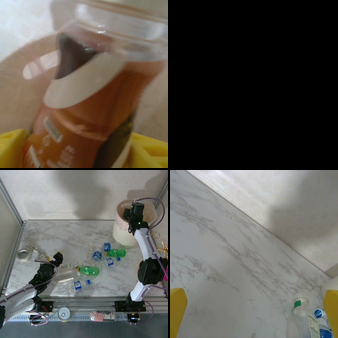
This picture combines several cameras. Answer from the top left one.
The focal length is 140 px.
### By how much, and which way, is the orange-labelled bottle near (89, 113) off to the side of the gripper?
Best guess: 8 mm right.

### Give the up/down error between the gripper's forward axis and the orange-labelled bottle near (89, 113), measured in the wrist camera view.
Looks like 34 mm up.

